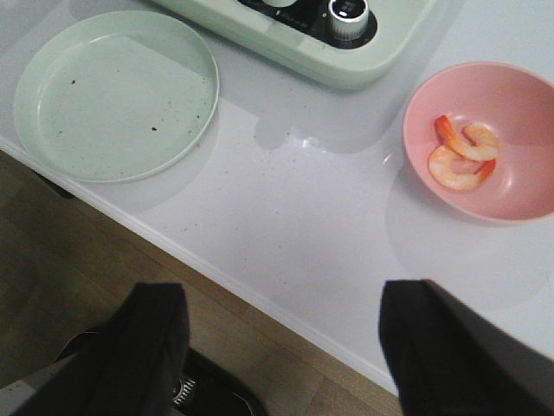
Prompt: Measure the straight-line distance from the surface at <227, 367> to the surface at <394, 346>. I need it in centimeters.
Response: Approximately 104.0 cm.

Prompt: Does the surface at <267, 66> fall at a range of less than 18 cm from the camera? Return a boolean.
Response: False

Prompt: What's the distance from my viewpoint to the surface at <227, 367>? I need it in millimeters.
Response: Approximately 1057 mm.

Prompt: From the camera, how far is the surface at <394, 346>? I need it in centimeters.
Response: Approximately 10.0 cm.

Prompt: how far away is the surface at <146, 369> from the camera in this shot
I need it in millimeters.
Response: Approximately 83 mm.

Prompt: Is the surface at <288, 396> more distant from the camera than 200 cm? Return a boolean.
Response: False

